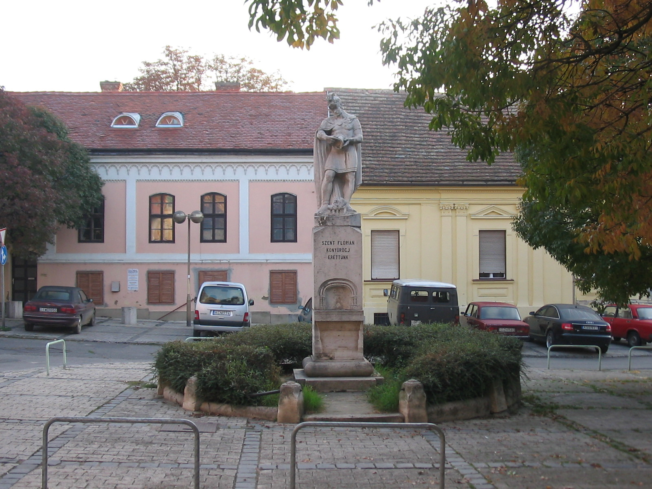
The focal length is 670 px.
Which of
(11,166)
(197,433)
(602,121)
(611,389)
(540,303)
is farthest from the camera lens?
(540,303)

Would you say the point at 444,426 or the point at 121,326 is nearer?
the point at 444,426

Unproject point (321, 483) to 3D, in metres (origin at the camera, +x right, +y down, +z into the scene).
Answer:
(-0.04, 2.28, 6.36)

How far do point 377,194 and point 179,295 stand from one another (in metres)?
9.23

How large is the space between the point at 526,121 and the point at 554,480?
4.10 meters

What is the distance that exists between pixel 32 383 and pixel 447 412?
7.33 metres

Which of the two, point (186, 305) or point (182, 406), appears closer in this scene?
point (182, 406)

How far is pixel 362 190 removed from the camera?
2753cm

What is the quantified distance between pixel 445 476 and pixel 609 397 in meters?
6.75

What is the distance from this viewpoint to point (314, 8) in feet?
25.7

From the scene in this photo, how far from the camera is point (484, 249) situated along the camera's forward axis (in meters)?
28.3

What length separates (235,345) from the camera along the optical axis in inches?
452

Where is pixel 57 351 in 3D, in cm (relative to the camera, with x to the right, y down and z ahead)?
(-730, 291, 1814)

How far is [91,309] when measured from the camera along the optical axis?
23656mm

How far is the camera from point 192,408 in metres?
9.31

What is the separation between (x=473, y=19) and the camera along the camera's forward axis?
7863 mm

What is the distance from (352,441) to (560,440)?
8.59ft

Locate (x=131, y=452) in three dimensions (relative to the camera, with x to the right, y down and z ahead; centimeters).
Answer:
(-212, 226, 728)

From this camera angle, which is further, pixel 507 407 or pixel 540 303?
pixel 540 303

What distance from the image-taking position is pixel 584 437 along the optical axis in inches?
333

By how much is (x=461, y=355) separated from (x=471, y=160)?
9.14ft

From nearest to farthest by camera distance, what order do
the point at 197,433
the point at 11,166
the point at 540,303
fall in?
the point at 197,433
the point at 11,166
the point at 540,303

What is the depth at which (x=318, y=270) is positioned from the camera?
10.9 m
